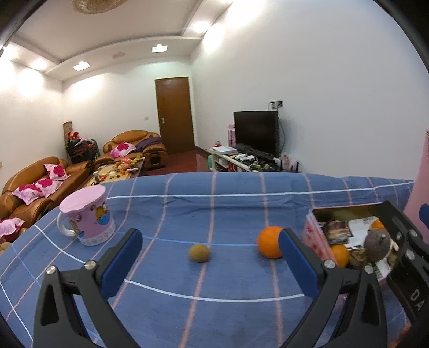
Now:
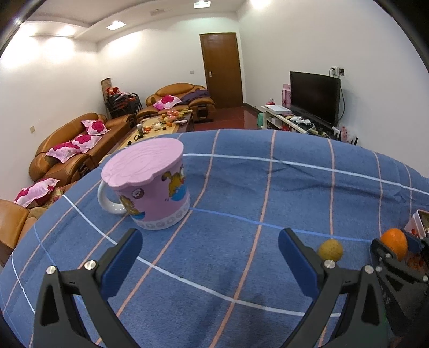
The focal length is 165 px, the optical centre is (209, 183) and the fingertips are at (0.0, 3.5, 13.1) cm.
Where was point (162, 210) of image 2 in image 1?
[93, 230]
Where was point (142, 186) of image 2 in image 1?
[79, 212]
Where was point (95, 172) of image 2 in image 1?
[55, 210]
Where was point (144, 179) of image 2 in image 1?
[80, 208]
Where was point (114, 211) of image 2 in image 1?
[67, 235]
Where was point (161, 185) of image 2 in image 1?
[90, 213]
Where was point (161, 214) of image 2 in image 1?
[93, 233]
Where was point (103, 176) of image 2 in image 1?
[60, 208]
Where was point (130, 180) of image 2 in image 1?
[74, 209]
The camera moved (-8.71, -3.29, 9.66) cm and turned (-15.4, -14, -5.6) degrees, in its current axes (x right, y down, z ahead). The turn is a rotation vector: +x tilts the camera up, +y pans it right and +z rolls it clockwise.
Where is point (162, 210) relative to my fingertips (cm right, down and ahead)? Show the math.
Same point in image 1: (93, 230)
Lens distortion: too large to triangulate
Depth by eye: about 17.2 cm
Right of the camera: about -5.2 cm
Down from the camera: about 3.0 cm
From the fingertips = (right, down, depth) - fingertips = (-5.2, 3.0, 17.2) - (0.0, 3.5, 13.1) = (-5.2, -0.5, 4.1) cm
Would closing now pinch that exact spot? no
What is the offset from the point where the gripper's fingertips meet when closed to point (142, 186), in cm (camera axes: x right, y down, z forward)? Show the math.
Same point in image 1: (79, 212)
Lens distortion: too large to triangulate
Depth by eye: about 14.5 cm
Right of the camera: about -6.3 cm
Down from the camera: about 0.3 cm
From the fingertips = (right, down, depth) - fingertips = (-6.3, 0.3, 14.5) - (0.0, 3.5, 13.1) = (-6.3, -3.2, 1.4) cm
Would closing now pinch that exact spot? no
